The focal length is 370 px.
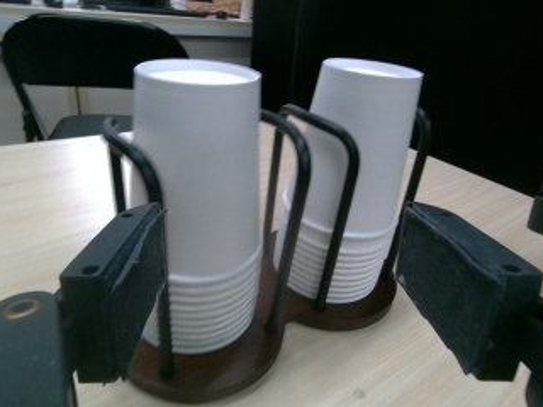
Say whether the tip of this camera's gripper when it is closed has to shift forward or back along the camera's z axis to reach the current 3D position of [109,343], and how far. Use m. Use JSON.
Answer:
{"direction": "back", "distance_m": 0.047}

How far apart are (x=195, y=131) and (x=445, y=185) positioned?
1.352 feet

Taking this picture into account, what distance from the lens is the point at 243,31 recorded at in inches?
66.63

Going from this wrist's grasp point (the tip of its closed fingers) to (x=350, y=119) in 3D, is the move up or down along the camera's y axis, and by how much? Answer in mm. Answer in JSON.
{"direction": "up", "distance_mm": 52}

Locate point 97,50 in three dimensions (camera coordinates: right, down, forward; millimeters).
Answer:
(-412, -363, 841)

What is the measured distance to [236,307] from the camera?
0.646 feet

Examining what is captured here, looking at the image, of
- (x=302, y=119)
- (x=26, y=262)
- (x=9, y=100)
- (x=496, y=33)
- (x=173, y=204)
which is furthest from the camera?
(x=9, y=100)

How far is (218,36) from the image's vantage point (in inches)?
64.59

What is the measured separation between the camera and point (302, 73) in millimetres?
1573

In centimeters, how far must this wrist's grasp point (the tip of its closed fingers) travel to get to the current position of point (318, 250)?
12.0

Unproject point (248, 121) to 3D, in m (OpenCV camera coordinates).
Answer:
(-0.010, -0.035, 0.156)

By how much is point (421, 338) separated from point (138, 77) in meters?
0.229

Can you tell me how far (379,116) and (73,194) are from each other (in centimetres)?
29.5

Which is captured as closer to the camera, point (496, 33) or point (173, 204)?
point (173, 204)

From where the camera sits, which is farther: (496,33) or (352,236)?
(496,33)

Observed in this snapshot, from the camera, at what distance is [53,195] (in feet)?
1.118

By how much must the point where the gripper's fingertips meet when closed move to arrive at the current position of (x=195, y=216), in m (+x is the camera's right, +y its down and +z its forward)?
(-0.035, -0.002, 0.047)

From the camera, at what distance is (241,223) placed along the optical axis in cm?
17.5

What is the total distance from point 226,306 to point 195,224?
0.173ft

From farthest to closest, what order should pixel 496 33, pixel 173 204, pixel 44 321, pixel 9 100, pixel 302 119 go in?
pixel 9 100
pixel 496 33
pixel 302 119
pixel 173 204
pixel 44 321

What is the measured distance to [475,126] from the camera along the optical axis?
3.760 feet

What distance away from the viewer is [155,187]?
0.133 metres

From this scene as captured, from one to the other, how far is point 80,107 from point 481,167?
1436mm

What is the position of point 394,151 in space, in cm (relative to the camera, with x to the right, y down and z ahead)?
(6.8, -2.9, 20.8)

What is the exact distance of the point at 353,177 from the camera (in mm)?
192

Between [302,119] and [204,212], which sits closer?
[204,212]

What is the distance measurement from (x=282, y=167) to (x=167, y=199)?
0.319 metres
